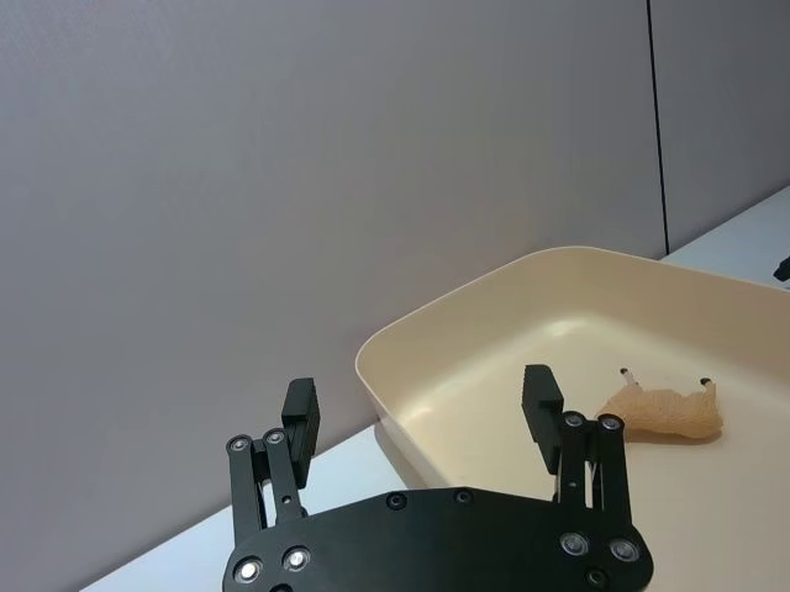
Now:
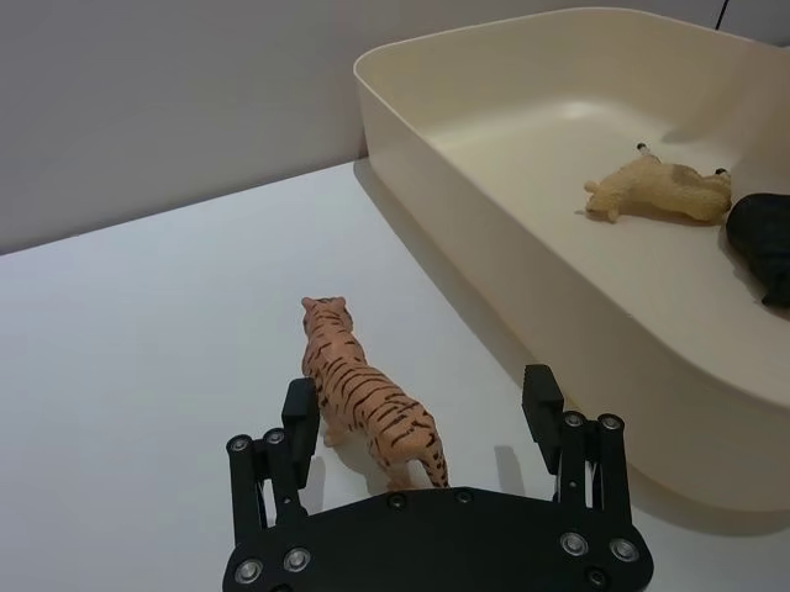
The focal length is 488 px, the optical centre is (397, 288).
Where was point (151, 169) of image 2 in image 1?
[199, 483]
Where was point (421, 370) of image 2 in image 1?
out of view
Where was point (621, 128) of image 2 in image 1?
[607, 338]
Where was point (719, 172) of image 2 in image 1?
[703, 381]
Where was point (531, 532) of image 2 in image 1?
on the gripper
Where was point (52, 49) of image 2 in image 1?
[118, 418]
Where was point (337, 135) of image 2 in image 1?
[355, 406]
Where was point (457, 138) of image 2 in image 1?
[461, 383]
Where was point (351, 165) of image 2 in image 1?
[372, 429]
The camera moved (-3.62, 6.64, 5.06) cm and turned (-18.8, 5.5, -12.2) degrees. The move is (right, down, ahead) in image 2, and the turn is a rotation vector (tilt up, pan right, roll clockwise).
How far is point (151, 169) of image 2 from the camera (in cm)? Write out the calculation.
Same point in image 1: (199, 483)
Lens distortion: small
With the camera's turn undone = (199, 483) rotated by (18.8, -5.5, 12.2) degrees = (136, 270)
Disparity in y = 270 - 169 = 101 px
Pixels from centre = 270 - 288 = -18 px
Depth = (focal length * move down - pixels from centre * move ahead) / disparity = (488 * 6.64 - (-18) * 5.06) / 101 = (3240.32 - (-91.08)) / 101 = 3331.4 / 101 = 33.0 cm
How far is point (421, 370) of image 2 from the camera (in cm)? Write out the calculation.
Same point in image 1: out of view, so can't triangulate
Estimated depth ~ 23.6 cm
